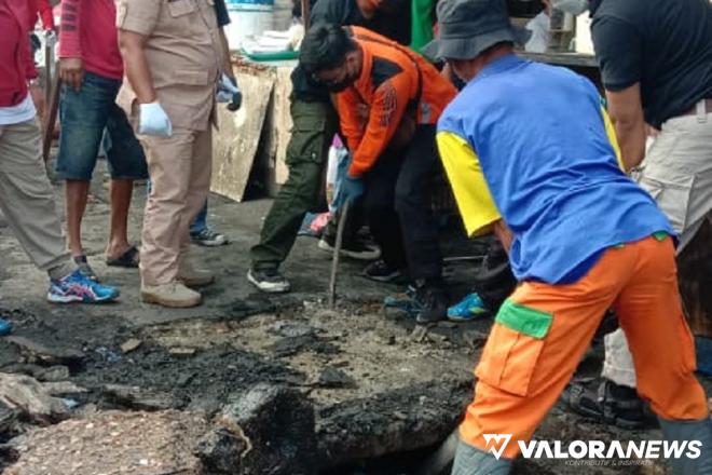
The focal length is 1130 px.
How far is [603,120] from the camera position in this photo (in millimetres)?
3750

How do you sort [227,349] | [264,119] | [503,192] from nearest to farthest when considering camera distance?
[503,192], [227,349], [264,119]

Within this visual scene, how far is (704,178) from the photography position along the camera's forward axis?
4.78 metres

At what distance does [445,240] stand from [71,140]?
265 cm

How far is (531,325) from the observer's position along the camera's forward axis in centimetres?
338

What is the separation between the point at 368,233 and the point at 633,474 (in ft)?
11.3

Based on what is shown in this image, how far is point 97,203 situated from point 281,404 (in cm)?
494

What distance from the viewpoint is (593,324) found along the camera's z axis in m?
3.46

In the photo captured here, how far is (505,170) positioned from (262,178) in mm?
5582

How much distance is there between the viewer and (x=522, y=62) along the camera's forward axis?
3762mm

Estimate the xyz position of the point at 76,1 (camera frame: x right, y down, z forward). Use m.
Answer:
(-1.57, -1.32, 6.35)

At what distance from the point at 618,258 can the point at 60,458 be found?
6.89 ft

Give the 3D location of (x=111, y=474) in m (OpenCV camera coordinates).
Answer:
(-0.86, 0.83, 3.97)

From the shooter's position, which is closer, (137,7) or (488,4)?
(488,4)

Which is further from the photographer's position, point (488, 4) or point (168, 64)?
point (168, 64)

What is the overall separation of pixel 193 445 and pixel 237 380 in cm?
102

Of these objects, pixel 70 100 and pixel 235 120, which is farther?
pixel 235 120

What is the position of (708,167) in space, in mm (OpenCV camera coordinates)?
(1482, -293, 4770)

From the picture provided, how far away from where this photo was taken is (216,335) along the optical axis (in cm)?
587

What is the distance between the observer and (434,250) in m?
6.20

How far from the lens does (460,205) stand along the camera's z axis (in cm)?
368

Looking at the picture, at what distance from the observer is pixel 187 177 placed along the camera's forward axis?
6.12 m

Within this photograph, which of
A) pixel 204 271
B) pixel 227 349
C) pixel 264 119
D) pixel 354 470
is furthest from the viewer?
pixel 264 119
